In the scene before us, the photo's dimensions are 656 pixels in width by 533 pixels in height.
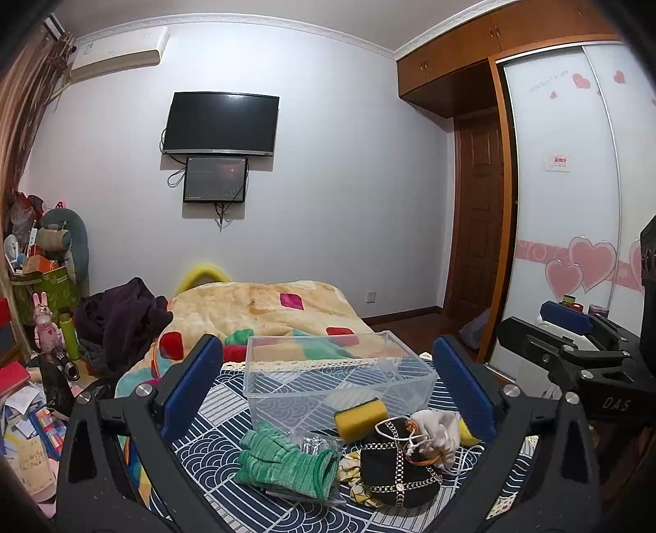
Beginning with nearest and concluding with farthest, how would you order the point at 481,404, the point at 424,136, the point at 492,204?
the point at 481,404 < the point at 492,204 < the point at 424,136

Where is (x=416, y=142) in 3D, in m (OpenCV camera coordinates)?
(0.785, -1.098, 1.963)

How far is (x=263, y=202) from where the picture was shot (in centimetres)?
156.8

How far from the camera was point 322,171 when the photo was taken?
1.69 metres

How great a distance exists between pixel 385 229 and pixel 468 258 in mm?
843

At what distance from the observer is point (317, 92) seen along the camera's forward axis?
1.54m

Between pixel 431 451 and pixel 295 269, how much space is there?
1.61 metres

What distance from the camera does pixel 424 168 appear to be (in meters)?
2.04

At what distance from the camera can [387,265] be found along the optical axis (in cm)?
206.9

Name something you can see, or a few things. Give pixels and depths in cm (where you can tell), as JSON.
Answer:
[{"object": "blue patterned cloth", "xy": [213, 451], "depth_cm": 21.3}, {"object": "yellow sponge", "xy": [360, 414], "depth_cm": 26.2}, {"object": "patchwork blanket", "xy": [267, 312], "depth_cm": 79.3}, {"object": "white drawstring bag", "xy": [436, 431], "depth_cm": 19.1}, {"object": "TV", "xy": [222, 123], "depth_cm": 128.6}, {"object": "clear plastic box", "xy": [335, 381]}]

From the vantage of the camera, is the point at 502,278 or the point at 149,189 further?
the point at 149,189

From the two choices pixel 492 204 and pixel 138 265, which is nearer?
pixel 138 265

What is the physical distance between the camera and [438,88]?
150.3 centimetres

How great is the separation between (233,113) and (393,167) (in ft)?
4.27

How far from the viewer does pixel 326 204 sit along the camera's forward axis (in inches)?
68.85

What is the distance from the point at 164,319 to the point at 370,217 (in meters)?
1.60

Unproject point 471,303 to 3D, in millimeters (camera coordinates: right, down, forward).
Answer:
(1294, 348, 2007)

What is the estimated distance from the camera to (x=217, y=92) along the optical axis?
1217mm
